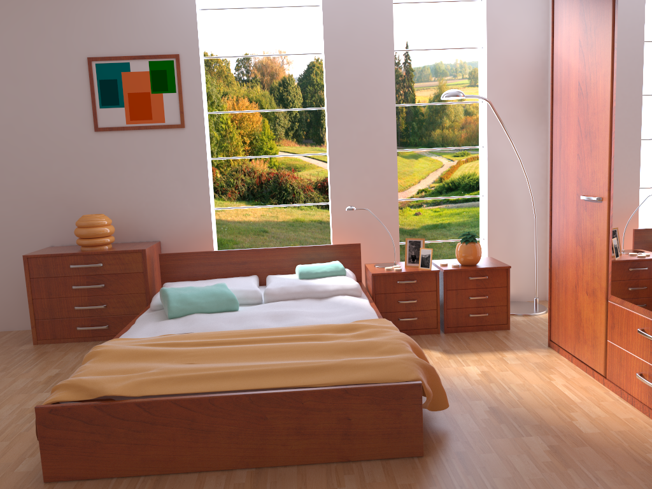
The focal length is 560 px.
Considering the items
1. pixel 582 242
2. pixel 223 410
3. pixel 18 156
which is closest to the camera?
pixel 223 410

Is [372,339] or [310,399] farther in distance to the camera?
[372,339]

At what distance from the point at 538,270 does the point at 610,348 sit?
5.74 feet

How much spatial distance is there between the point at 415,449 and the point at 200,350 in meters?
1.00

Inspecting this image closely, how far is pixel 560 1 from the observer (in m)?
2.99

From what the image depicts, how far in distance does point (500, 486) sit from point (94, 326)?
292cm

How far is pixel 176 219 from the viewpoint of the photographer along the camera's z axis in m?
4.19

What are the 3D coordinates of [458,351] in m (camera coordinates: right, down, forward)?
(0.78, 0.63, 3.34)

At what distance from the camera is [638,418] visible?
2392 millimetres

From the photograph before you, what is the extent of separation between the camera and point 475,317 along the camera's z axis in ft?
12.1

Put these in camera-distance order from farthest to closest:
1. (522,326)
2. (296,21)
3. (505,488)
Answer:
(296,21) → (522,326) → (505,488)

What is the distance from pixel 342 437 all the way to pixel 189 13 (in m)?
3.19

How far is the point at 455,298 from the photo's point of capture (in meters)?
3.66

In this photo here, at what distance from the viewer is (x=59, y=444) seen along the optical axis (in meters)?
2.08

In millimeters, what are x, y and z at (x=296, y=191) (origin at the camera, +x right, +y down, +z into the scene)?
(-330, -592, 6292)

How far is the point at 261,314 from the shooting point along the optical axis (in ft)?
10.2

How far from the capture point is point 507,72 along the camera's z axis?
4.17m

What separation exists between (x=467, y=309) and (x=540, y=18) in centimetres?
222

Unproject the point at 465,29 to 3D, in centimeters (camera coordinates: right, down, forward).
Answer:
(145, -224, 588)

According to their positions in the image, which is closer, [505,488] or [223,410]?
[505,488]

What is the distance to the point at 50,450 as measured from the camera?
81.9 inches

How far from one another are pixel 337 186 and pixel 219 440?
8.07ft
